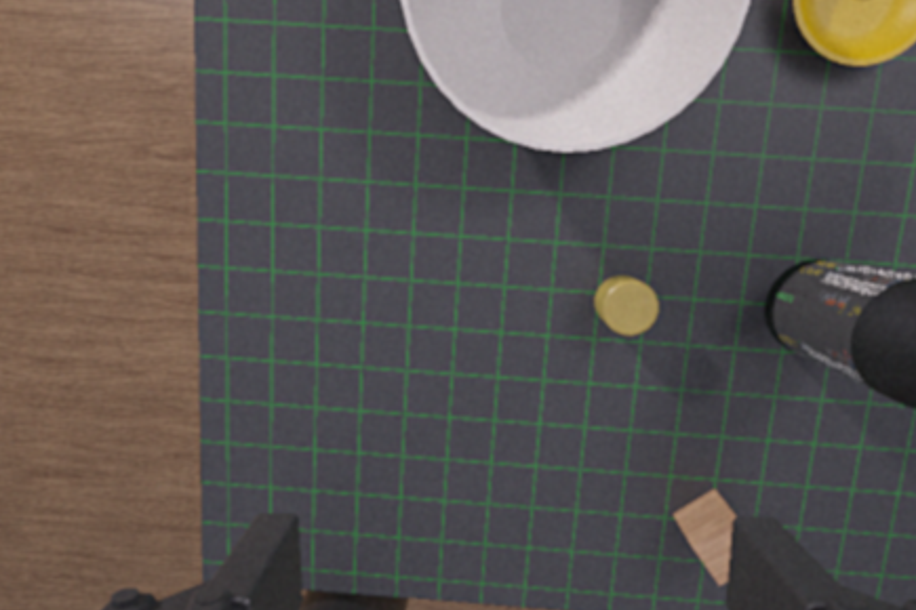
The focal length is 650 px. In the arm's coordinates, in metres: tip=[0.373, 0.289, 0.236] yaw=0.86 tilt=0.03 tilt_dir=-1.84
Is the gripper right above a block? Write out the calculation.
Block: at (708, 533)
Spot straight below the gripper: (496, 323)
Error right in the picture ≈ 0.141 m
Error up in the picture ≈ -0.133 m
Picture right, in the arm's axes = (cos(yaw), sin(yaw)) = (cos(0.86), sin(0.86)) = (0.652, 0.758)
Picture up, in the arm's axes = (-sin(yaw), cos(yaw)) = (-0.758, 0.652)
Move = error right × picture right + error up × picture up = 0.141 × (0.652, 0.758) + (-0.133) × (-0.758, 0.652) = (0.193, 0.020) m
Goal = tip + move = (0.373, 0.289) + (0.193, 0.020) = (0.566, 0.309) m
Length of the move = √(0.193² + 0.020²) = 0.194 m
Lined up (within 0.02 m)? 0.194 ≥ 0.02, so no
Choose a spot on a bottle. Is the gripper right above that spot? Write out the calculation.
Bottle: at (910, 337)
Spot straight below the gripper: (496, 323)
Error right in the picture ≈ 0.192 m
Error up in the picture ≈ 0.020 m (measured in the arm's xy plane; from this camera angle, the point appears below the landing spot)
Picture right, in the arm's axes = (cos(yaw), sin(yaw)) = (cos(0.86), sin(0.86)) = (0.652, 0.758)
Picture up, in the arm's axes = (-sin(yaw), cos(yaw)) = (-0.758, 0.652)
Move = error right × picture right + error up × picture up = 0.192 × (0.652, 0.758) + 0.020 × (-0.758, 0.652) = (0.110, 0.159) m
Goal = tip + move = (0.373, 0.289) + (0.110, 0.159) = (0.483, 0.448) m
Length of the move = √(0.110² + 0.159²) = 0.193 m
Lined up (within 0.02 m)? 0.193 ≥ 0.02, so no
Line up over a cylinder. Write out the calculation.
Cylinder: at (626, 306)
Spot straight below the gripper: (496, 323)
Error right in the picture ≈ 0.081 m
Error up in the picture ≈ 0.017 m
Picture right, in the arm's axes = (cos(yaw), sin(yaw)) = (cos(0.86), sin(0.86)) = (0.652, 0.758)
Picture up, in the arm's axes = (-sin(yaw), cos(yaw)) = (-0.758, 0.652)
Move = error right × picture right + error up × picture up = 0.081 × (0.652, 0.758) + 0.017 × (-0.758, 0.652) = (0.040, 0.072) m
Goal = tip + move = (0.373, 0.289) + (0.040, 0.072) = (0.413, 0.361) m
Length of the move = √(0.040² + 0.072²) = 0.082 m
Lined up before the move (within 0.02 m)? 0.082 ≥ 0.02, so no
